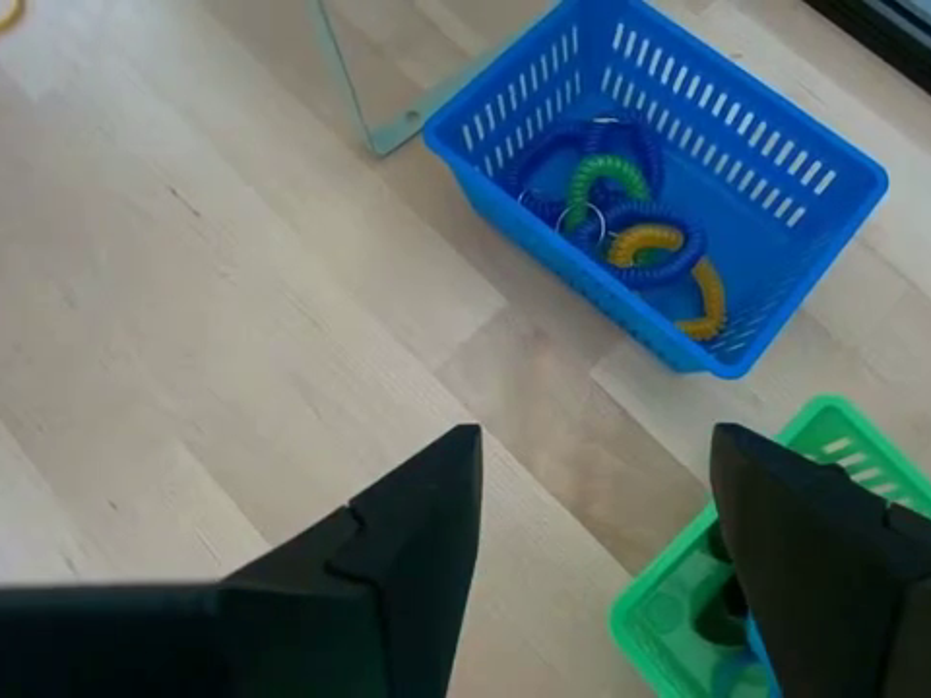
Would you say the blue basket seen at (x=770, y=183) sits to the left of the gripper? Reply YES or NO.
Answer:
NO
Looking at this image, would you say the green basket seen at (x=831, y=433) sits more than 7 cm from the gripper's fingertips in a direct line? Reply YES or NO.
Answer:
YES
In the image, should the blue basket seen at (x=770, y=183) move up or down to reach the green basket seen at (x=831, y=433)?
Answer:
down
